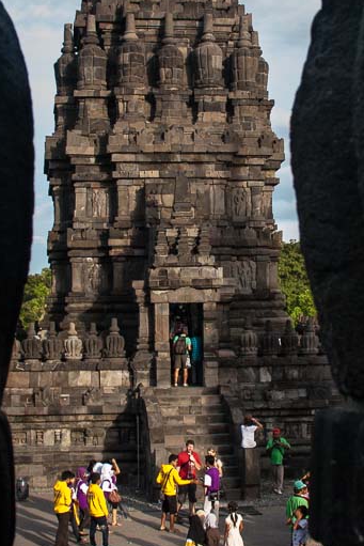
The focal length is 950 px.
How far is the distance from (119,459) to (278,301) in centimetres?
993

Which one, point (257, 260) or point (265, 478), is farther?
point (257, 260)

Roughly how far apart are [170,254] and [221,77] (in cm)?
914

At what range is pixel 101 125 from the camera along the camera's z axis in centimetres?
3044

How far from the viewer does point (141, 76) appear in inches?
1207

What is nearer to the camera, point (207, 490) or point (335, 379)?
point (335, 379)

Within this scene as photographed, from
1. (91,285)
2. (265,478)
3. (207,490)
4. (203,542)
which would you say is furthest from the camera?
(91,285)

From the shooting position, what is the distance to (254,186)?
103 ft

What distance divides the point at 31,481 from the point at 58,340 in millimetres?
3697

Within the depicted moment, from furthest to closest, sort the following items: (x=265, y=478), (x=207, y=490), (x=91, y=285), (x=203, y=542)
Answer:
1. (x=91, y=285)
2. (x=265, y=478)
3. (x=207, y=490)
4. (x=203, y=542)

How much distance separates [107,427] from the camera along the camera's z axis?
2185 cm

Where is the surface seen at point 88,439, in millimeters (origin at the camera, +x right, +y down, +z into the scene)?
(-2143, 3771, 21763)

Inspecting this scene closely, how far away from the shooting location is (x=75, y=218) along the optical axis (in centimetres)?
2984

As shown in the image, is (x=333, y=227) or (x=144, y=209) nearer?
(x=333, y=227)

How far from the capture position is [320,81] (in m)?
2.84

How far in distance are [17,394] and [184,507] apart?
18.3ft

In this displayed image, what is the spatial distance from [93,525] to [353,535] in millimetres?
12508

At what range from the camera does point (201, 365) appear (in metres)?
23.8

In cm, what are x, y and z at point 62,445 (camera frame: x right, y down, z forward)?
(-271, 388, 2166)

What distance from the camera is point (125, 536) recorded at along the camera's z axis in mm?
15497

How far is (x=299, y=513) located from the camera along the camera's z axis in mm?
11675

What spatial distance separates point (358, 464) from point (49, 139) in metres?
28.9

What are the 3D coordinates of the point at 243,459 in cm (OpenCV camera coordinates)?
(120, 366, 1907)
